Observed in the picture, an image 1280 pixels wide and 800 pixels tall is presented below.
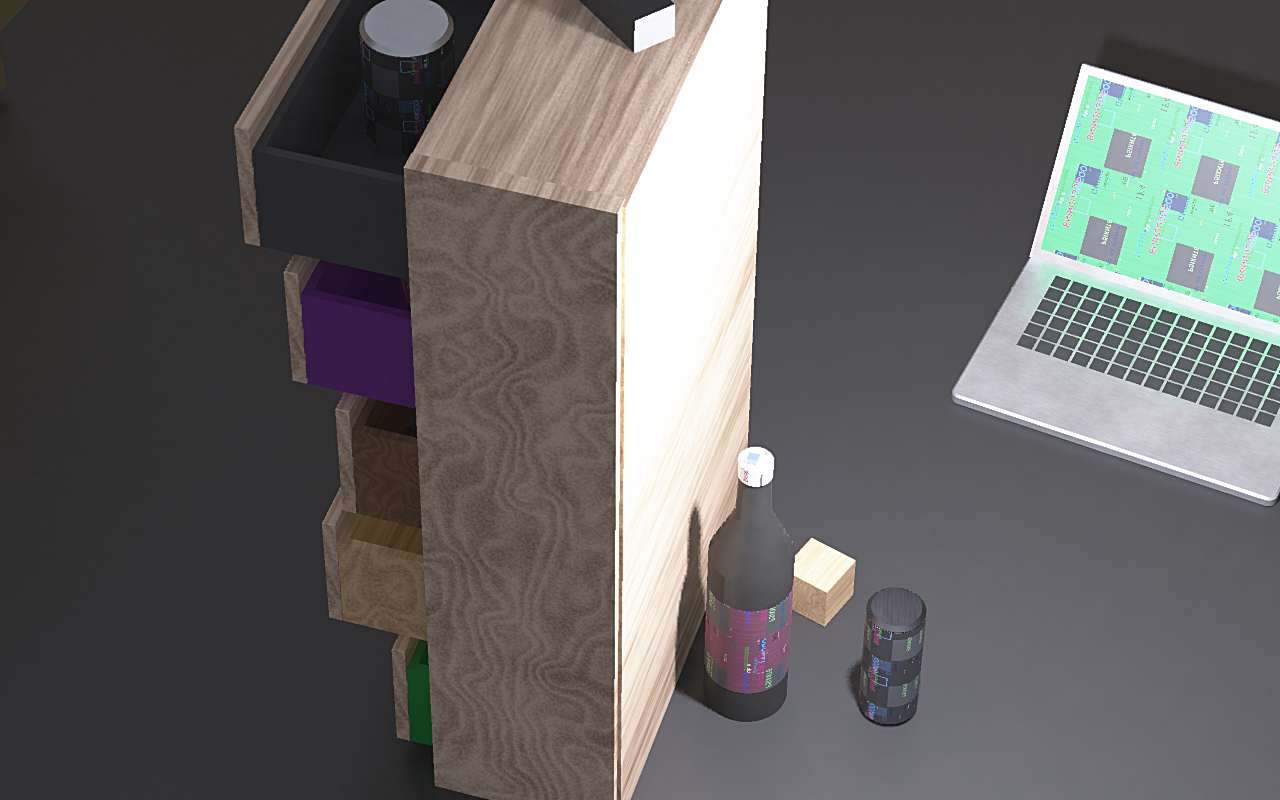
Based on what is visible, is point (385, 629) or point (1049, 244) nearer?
point (385, 629)

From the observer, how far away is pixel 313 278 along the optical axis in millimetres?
2798

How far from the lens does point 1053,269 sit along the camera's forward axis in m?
3.591

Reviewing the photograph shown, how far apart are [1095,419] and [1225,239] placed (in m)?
0.244

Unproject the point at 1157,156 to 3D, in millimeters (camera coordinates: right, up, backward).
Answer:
(517, 243, -3538)

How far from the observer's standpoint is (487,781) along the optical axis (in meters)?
3.101

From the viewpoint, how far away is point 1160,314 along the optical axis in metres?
3.544

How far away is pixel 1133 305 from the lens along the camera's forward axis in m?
3.553

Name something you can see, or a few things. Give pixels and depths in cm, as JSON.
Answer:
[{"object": "bottle", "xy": [749, 600], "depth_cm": 306.7}, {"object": "cube", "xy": [821, 581], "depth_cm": 323.9}]

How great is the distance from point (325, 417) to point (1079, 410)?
0.735 meters

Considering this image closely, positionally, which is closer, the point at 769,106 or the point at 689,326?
the point at 689,326

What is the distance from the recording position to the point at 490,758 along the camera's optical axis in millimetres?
3077

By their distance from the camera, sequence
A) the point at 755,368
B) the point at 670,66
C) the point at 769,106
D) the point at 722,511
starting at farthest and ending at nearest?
the point at 769,106 → the point at 755,368 → the point at 722,511 → the point at 670,66

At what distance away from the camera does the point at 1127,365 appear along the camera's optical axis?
3492 millimetres

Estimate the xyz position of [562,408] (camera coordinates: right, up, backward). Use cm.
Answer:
(-6.0, -0.7, -274.1)

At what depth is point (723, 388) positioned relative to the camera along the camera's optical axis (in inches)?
122.79

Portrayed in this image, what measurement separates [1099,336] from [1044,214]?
15.1 cm

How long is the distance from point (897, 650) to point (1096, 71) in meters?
0.740
